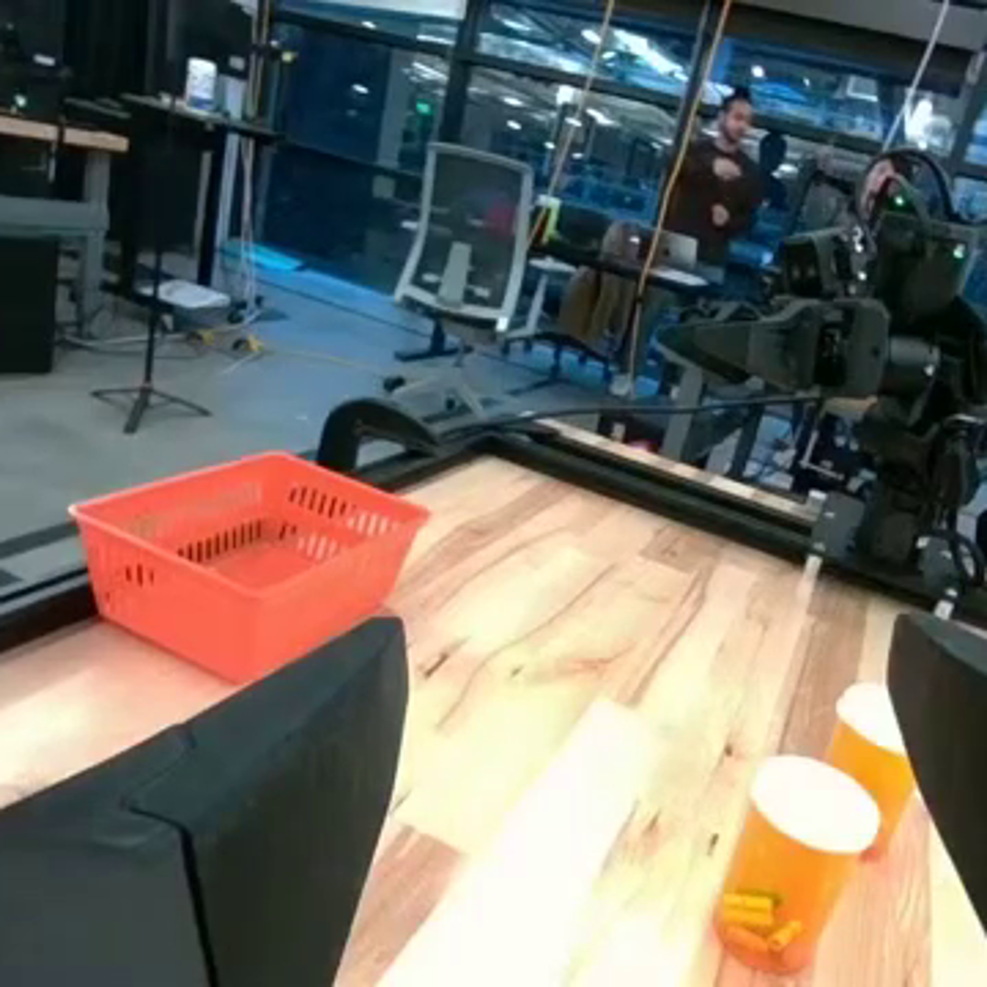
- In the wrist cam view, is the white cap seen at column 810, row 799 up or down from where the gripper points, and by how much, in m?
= down by 0.151
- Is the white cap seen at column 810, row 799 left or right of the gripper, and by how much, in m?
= right by 0.072
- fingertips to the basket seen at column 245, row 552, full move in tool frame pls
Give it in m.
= left by 0.199, then down by 0.143, then forward by 0.365
